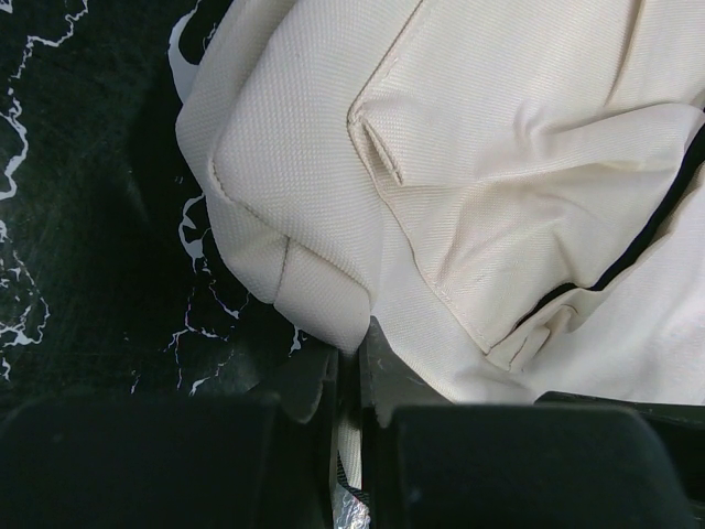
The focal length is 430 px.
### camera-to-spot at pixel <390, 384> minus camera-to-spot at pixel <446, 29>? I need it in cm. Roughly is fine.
approximately -5 centimeters

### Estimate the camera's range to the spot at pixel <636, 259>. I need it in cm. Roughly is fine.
approximately 21 centimeters

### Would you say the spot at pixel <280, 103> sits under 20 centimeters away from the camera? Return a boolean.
true

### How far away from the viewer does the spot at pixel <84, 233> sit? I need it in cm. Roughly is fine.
approximately 11 centimeters

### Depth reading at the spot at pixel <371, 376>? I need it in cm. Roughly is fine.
approximately 9 centimeters

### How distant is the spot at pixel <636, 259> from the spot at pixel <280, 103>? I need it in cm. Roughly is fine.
approximately 19 centimeters

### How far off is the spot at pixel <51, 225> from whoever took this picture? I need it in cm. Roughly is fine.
approximately 11 centimeters

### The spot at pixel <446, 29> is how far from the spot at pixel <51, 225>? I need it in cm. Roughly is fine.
approximately 13 centimeters

